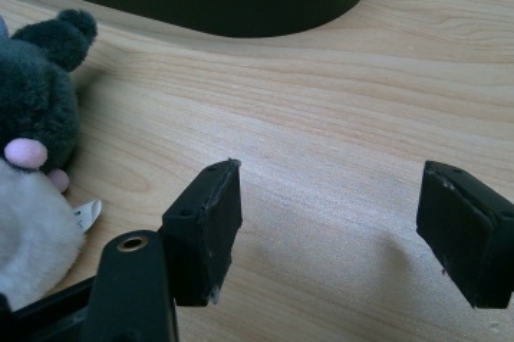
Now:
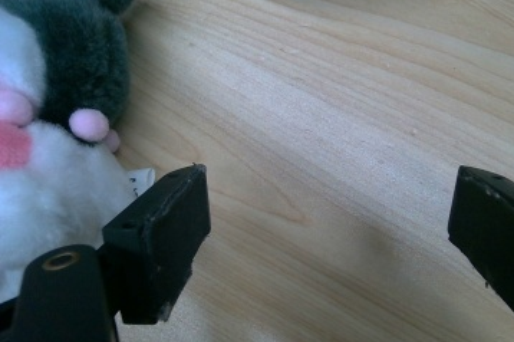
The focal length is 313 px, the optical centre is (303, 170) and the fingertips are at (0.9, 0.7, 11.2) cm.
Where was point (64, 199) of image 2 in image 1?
out of view
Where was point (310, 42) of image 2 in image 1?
[251, 77]
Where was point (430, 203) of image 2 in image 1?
[384, 195]
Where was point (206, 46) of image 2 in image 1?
[155, 94]
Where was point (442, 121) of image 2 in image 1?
[383, 121]
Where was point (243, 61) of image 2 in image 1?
[189, 100]
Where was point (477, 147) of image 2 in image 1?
[421, 137]
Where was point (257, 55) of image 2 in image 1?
[202, 94]
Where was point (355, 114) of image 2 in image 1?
[298, 128]
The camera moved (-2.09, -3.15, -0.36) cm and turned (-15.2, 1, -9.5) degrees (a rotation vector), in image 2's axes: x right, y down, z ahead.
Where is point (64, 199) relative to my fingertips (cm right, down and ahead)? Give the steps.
In image 1: out of view, so can't triangulate
Depth by eye ≈ 7.3 cm
Right of the camera = (x - centre x) * depth / focal length = (64 - 303) * 7.3 / 313 = -5.6 cm
Down from the camera = (y - centre y) * depth / focal length = (199 - 170) * 7.3 / 313 = 0.7 cm
Offset = (right, down, depth) - fingertips = (-5.6, 0.7, 7.3) - (0.9, 0.7, 11.2) = (-6.5, 0.0, -3.9) cm
Between the fingers? no
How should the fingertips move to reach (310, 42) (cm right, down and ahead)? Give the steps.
In image 1: (251, 77)
Lens distortion: small
Without the rotation = (251, 77) rotated by (15.2, -1, 9.5) degrees = (264, -33)
Shift in y = -33 - 42 = -75 px
Pixels from centre = -33 - 170 = -203 px
Depth = (focal length * move down - pixels from centre * move ahead) / shift = (313 * (-3.15) - (-203) * (-0.36)) / (-75) = (-985.95 - 73.08) / (-75) = -1059.03 / (-75) = 14.1 cm
Right of the camera = (x - centre x) * depth / focal length = (310 - 303) * 14.1 / 313 = 0.3 cm
Down from the camera = (y - centre y) * depth / focal length = (42 - 170) * 14.1 / 313 = -5.8 cm
Offset = (right, down, depth) - fingertips = (0.3, -5.8, 14.1) - (0.9, 0.7, 11.2) = (-0.6, -6.5, 2.9) cm
Between the fingers? no
